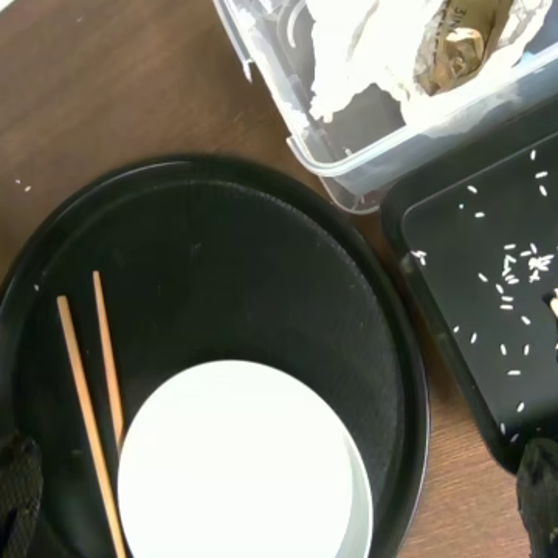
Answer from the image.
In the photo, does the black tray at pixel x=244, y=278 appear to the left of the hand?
yes
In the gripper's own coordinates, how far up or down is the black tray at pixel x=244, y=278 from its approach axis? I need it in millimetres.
down 82 mm
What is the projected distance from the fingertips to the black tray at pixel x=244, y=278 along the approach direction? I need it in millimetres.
264 mm
